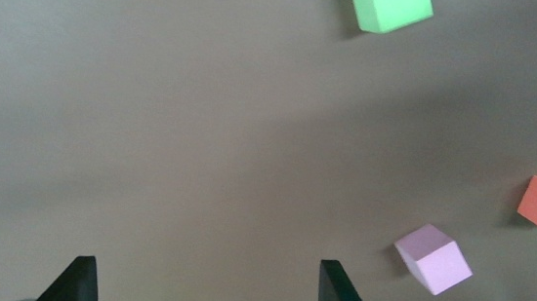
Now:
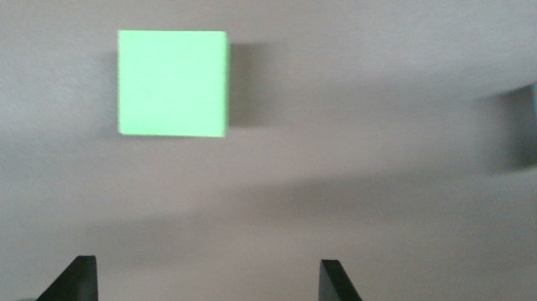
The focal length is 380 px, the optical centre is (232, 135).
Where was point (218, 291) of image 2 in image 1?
[129, 69]
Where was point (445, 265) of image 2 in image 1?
[266, 44]
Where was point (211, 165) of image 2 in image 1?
out of view
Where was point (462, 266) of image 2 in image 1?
[276, 44]
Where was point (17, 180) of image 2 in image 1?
out of view
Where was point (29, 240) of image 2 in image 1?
[2, 43]
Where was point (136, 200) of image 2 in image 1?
[70, 11]
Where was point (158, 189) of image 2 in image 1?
[84, 3]
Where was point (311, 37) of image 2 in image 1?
out of view
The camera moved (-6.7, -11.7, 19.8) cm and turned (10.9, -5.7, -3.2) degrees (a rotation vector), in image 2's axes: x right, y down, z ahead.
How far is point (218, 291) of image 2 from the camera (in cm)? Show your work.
In image 1: (129, 69)
Lens distortion: small
Corrected for the turn = (129, 69) rotated by (-10.9, 5.7, 3.2) degrees = (172, 138)
Disparity in y = 138 - 291 = -153 px
Pixels from centre = 138 - 135 = 3 px
Depth = (focal length * move down - pixels from centre * move ahead) / disparity = (380 * (-11.7) - 3 * 19.8) / (-153) = (-4446 - 59.4) / (-153) = -4505.4 / (-153) = 29.4 cm
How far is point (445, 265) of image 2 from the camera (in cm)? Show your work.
In image 1: (266, 44)
Lens distortion: small
Corrected for the turn = (266, 44) rotated by (-10.9, 5.7, 3.2) degrees = (306, 120)
Disparity in y = 120 - 265 = -145 px
Pixels from centre = 120 - 135 = -15 px
Depth = (focal length * move down - pixels from centre * move ahead) / disparity = (380 * (-11.7) - (-15) * 19.8) / (-145) = (-4446 - (-297)) / (-145) = -4149 / (-145) = 28.6 cm
